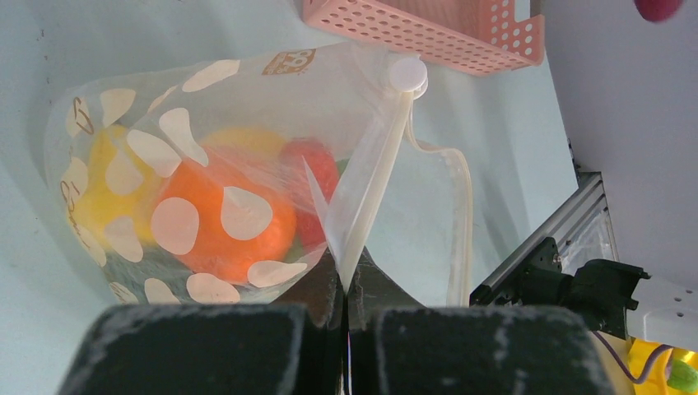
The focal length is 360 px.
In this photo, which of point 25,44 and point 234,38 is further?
point 234,38

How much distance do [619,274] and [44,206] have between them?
57.7 cm

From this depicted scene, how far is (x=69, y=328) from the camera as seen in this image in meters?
0.249

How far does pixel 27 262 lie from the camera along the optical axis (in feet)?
0.775

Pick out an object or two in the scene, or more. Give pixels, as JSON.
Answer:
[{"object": "zipper", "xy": [374, 164]}, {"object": "zip-top bag", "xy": [206, 108]}]

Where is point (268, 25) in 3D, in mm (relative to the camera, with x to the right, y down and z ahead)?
(-76, -159, 325)

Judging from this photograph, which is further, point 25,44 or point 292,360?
point 25,44

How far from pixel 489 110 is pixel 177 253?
1.453ft

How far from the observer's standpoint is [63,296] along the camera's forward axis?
0.809 feet

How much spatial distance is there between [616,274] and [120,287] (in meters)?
0.522

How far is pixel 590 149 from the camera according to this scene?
26.15 inches

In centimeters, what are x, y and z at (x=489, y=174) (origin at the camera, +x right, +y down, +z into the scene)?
(19.5, -3.3, 50.0)

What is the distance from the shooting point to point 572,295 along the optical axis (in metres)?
0.444

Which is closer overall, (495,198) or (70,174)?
(70,174)

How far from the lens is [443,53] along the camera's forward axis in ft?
1.317

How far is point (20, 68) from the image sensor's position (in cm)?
23.3

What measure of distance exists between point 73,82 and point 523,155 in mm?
548

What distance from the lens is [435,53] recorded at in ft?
1.307
